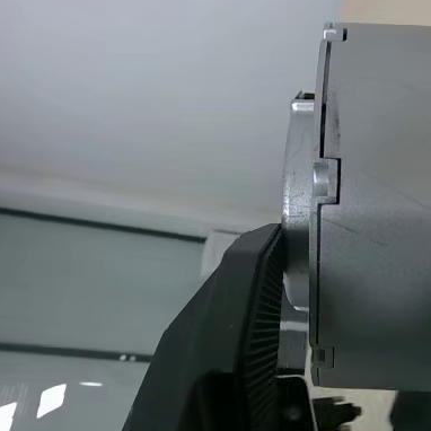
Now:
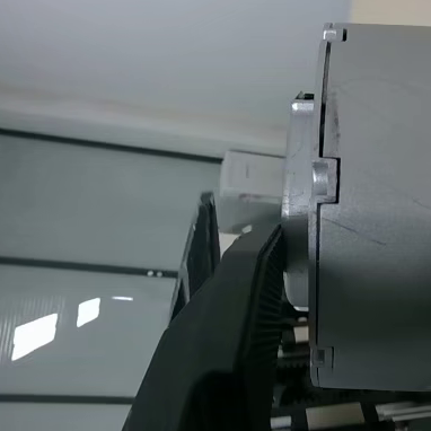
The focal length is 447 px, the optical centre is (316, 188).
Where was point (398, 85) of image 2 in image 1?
moved
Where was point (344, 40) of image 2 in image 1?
on the gripper
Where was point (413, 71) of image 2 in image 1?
moved
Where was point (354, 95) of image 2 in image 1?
moved
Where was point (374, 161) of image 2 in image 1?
moved
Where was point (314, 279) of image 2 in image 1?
on the gripper
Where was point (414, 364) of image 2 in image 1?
on the gripper
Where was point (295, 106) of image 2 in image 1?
on the gripper
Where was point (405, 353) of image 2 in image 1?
on the gripper
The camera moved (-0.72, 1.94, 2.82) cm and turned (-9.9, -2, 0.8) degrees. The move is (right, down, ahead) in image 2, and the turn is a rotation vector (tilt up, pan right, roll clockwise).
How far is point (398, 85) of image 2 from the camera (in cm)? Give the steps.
Match in image 1: it moved, so can't triangulate
Depth by eye ≈ 9.5 cm
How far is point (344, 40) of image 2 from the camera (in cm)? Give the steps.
Match in image 1: it moves with the camera, so can't triangulate
Depth by eye ≈ 11.0 cm
